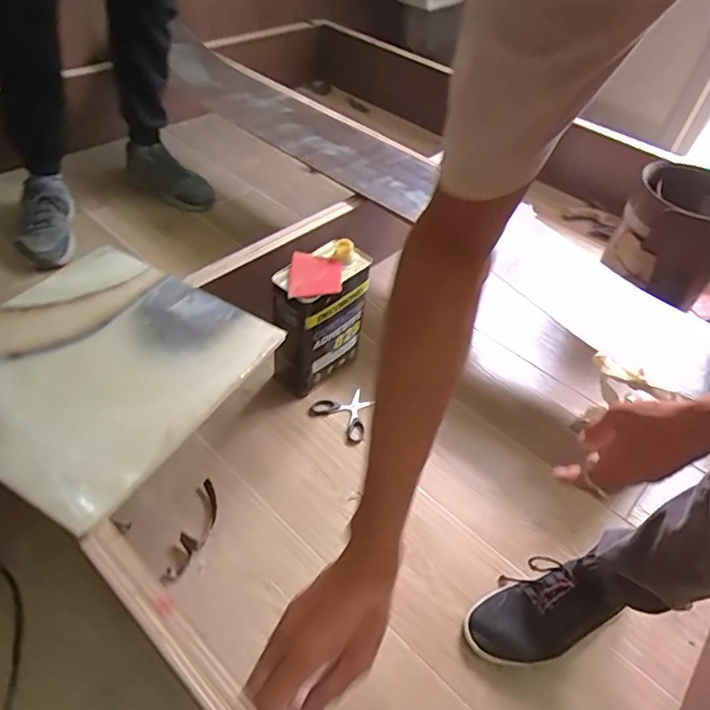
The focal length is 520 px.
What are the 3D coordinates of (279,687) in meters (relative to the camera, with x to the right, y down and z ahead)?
(-0.054, 0.236, 0.374)

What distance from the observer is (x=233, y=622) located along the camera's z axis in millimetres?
710

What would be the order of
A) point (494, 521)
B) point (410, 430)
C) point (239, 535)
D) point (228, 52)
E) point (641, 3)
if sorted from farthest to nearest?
1. point (228, 52)
2. point (494, 521)
3. point (239, 535)
4. point (410, 430)
5. point (641, 3)

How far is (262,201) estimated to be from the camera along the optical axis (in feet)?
4.618

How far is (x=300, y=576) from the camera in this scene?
30.21 inches

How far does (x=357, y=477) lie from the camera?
89.3cm

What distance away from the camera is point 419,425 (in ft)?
1.349

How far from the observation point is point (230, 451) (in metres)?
0.884

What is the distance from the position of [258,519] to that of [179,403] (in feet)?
0.827

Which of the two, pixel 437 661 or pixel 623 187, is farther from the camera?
pixel 623 187

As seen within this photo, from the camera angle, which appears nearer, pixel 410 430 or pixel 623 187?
pixel 410 430

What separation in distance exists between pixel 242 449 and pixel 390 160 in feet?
2.300

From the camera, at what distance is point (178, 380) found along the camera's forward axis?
0.717m

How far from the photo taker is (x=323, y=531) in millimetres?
821

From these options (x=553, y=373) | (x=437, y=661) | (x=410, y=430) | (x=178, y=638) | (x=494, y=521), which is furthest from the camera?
(x=553, y=373)

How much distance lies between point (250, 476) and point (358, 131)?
2.806ft

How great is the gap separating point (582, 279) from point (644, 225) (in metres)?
0.413

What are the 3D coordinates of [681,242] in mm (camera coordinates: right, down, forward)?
(661, -228, 1064)

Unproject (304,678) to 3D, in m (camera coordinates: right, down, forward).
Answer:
(-0.036, 0.232, 0.378)

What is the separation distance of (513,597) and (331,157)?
92.1 cm

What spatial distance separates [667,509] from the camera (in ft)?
1.871

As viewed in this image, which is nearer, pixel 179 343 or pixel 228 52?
pixel 179 343

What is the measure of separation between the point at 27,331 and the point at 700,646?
1047 millimetres
